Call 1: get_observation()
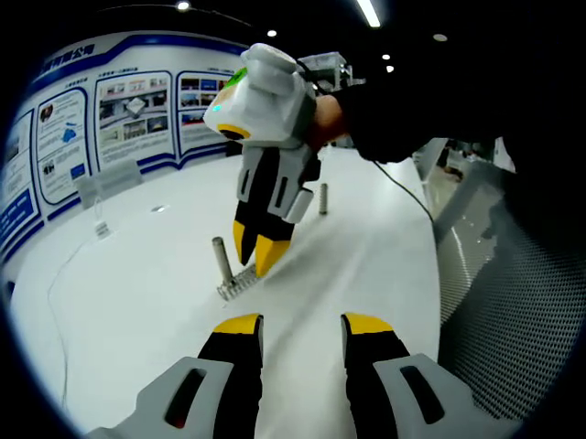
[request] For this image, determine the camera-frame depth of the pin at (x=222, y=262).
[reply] 7.1 inches
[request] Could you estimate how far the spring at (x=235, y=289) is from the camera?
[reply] 7.6 inches
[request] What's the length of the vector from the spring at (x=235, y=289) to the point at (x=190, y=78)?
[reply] 102.4 inches
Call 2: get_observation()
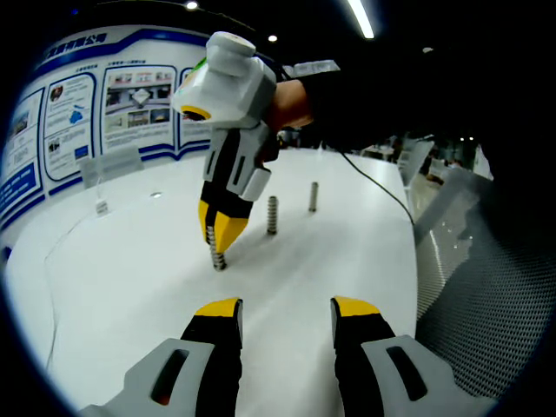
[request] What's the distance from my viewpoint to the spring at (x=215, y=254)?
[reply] 7.4 inches
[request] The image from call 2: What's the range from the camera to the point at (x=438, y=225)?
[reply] 10.2 inches
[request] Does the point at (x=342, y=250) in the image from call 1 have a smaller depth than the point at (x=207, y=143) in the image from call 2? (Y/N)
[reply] Y
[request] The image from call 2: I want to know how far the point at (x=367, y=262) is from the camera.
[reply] 8.7 inches
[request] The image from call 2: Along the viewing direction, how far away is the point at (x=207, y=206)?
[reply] 7.1 inches
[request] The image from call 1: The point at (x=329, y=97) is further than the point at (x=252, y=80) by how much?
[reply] 2.6 inches
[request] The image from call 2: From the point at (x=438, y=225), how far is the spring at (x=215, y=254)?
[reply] 14.8 inches
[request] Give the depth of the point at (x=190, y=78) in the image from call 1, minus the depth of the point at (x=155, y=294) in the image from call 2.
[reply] 55.7 inches
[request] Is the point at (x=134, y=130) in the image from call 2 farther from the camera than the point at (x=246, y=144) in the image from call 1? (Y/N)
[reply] Y
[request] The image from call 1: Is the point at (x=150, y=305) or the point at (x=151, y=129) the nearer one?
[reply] The point at (x=150, y=305)
